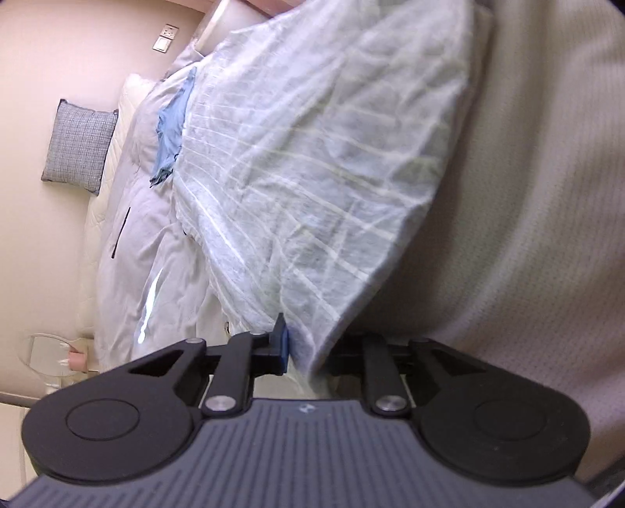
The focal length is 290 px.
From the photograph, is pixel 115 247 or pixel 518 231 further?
pixel 115 247

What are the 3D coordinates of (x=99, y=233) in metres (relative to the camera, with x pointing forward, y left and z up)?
(1.188, 1.051, 0.089)

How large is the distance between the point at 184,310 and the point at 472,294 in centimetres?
36.3

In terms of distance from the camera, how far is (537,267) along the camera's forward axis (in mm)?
77

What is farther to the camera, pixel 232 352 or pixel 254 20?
pixel 254 20

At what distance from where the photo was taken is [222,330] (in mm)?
261

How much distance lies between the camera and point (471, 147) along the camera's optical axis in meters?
0.097

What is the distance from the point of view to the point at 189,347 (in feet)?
0.281

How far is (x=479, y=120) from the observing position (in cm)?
9.3

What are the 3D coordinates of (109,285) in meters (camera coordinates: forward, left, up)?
(0.684, 0.567, -0.099)

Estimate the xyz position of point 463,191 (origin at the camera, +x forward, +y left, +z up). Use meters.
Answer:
(0.099, -0.060, 0.023)

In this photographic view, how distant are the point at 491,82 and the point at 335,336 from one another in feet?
0.408

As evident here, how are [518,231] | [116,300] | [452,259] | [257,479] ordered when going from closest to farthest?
1. [257,479]
2. [518,231]
3. [452,259]
4. [116,300]

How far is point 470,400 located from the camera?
5.5 centimetres

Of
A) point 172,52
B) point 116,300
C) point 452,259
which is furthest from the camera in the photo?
point 172,52

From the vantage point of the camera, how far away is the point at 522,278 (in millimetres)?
81

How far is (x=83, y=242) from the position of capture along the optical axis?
47.75 inches

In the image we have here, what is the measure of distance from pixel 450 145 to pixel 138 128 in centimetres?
108.6

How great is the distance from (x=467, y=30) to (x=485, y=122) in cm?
5.2

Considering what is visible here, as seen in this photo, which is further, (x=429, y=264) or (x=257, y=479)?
(x=429, y=264)

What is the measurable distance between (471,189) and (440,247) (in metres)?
0.026

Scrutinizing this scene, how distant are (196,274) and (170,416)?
320 mm

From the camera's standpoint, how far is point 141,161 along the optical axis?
33.06 inches
